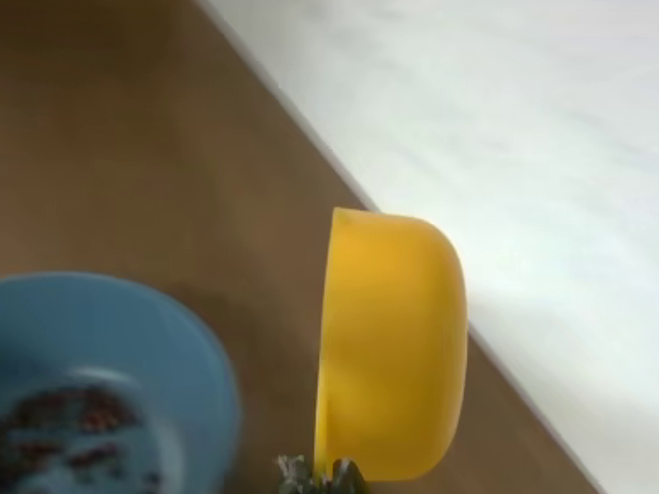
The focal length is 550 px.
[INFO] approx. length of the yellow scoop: 2.2 inches.
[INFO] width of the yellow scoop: 1.2 inches.
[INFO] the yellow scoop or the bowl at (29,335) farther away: The bowl.
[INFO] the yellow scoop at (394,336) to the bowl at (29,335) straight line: 10.2 inches.
